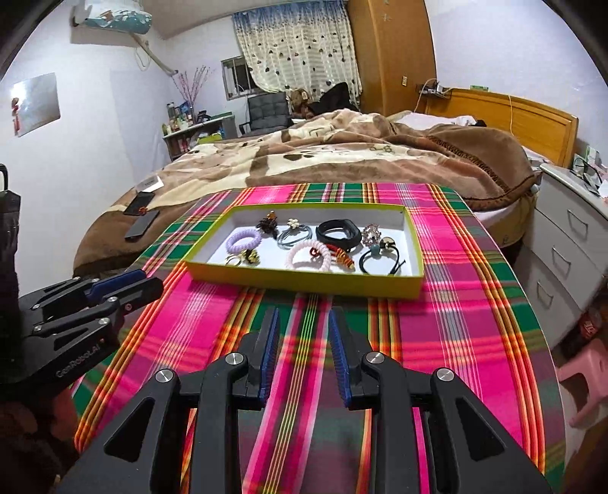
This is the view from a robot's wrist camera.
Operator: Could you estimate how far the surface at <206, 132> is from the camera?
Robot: Approximately 7.1 ft
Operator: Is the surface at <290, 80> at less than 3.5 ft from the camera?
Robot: No
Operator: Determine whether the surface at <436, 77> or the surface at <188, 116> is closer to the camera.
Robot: The surface at <436, 77>
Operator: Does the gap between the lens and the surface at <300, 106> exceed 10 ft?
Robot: No
